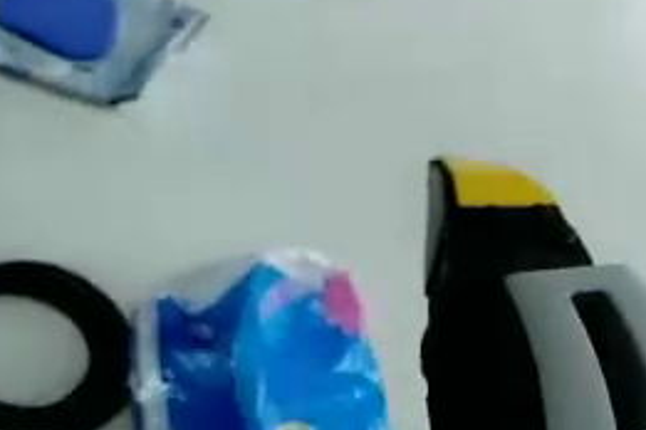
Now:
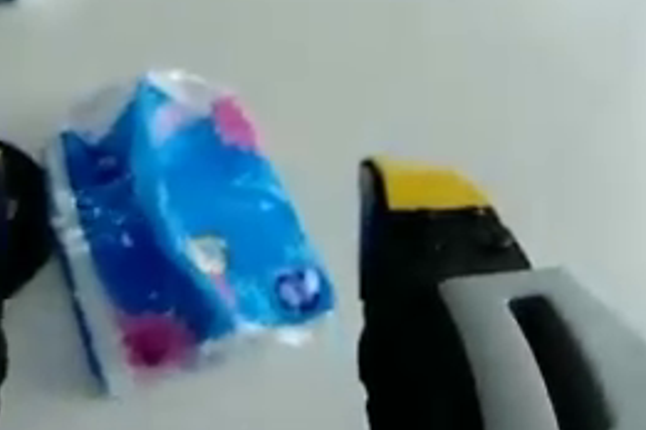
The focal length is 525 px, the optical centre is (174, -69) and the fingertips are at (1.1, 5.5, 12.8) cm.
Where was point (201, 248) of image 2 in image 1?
out of view
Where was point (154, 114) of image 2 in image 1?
[265, 294]
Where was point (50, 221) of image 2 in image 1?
[130, 381]
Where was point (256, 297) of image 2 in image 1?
out of view
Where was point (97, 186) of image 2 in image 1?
[187, 352]
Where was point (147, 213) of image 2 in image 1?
[239, 396]
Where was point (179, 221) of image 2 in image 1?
[272, 408]
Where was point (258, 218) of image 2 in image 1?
[351, 408]
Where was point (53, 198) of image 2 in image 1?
[137, 360]
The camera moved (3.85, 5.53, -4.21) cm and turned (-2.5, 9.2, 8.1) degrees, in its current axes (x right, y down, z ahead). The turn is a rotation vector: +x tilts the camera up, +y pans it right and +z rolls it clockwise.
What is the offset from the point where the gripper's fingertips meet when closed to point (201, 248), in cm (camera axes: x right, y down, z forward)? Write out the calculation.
Same point in image 1: out of view, so can't triangulate
Depth ≈ 18.6 cm
Right of the camera ≈ 1.1 cm
Down from the camera ≈ 13.0 cm
Offset = (right, down, depth) - fingertips = (1.1, 13.0, 18.6) - (1.1, 5.5, 12.8) = (0.0, 7.5, 5.8) cm
Would the fingertips close on that exact spot? no
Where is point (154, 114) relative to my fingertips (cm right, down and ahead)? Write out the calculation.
Same point in image 1: (265, 294)
Lens distortion: too large to triangulate
Depth ≈ 23.1 cm
Right of the camera ≈ -0.9 cm
Down from the camera ≈ 8.4 cm
Offset = (right, down, depth) - fingertips = (-0.9, 8.4, 23.1) - (1.1, 5.5, 12.8) = (-2.0, 2.9, 10.3) cm
Would the fingertips close on that exact spot? no
